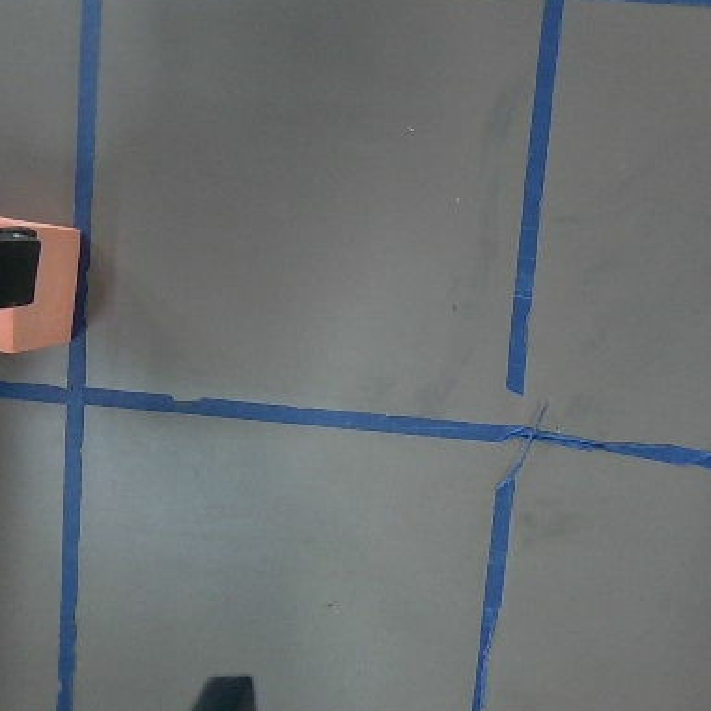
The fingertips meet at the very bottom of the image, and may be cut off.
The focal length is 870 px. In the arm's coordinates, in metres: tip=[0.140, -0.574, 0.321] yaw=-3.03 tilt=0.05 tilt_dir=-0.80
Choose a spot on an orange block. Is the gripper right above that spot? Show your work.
Orange block: at (38, 325)
Going straight down, the gripper lands at: (491, 438)
Gap right in the image ≈ -0.232 m
Gap up in the image ≈ 0.068 m
Image right, in the arm's axes = (cos(yaw), sin(yaw)) = (cos(-3.03), sin(-3.03)) = (-0.994, -0.111)
Image up, in the arm's axes = (-sin(yaw), cos(yaw)) = (0.111, -0.994)
Move = gap right * image right + gap up * image up = -0.232 * (-0.994, -0.111) + 0.068 * (0.111, -0.994) = (0.238, -0.042) m
Target = tip + move = (0.140, -0.574) + (0.238, -0.042) = (0.378, -0.616) m
Length of the move = sqrt(0.238^2 + (-0.042)^2) = 0.242 m
Lined up (within 0.02 m)? 0.242 >= 0.02, so no
